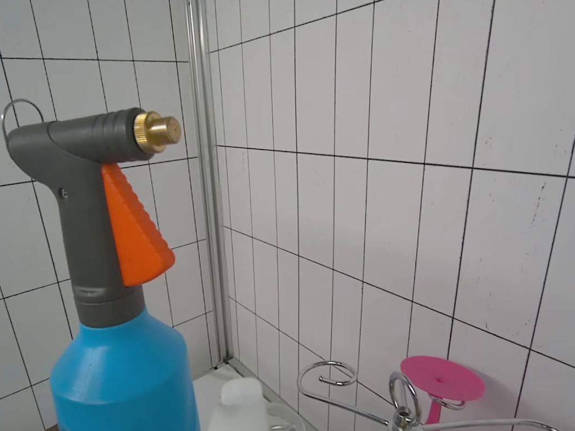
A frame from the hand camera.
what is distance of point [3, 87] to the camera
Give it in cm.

About 55.5 centimeters.

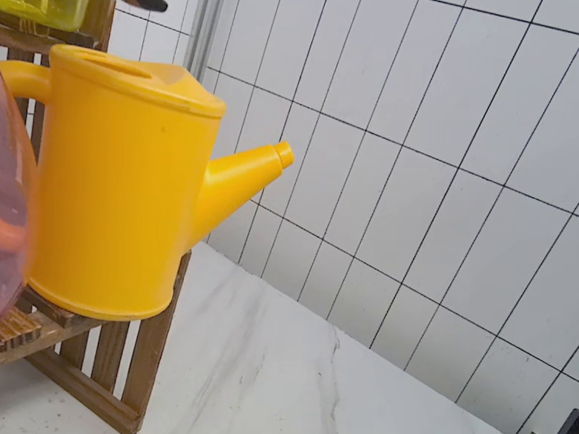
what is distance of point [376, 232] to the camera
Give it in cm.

About 78.1 centimeters.

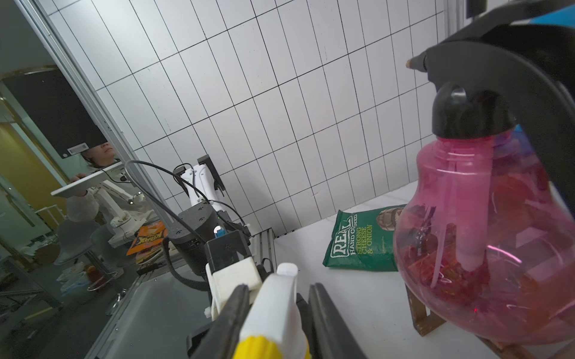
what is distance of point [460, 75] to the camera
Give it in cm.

About 14.3 centimeters.

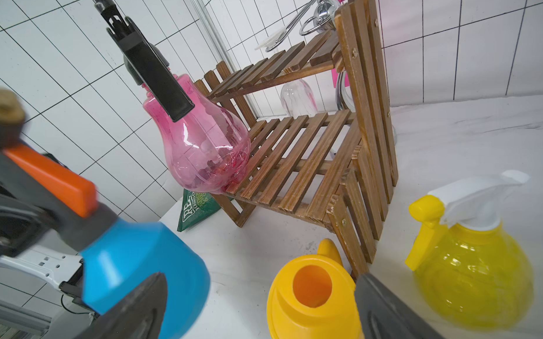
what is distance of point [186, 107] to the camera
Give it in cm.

About 20.8 centimeters.

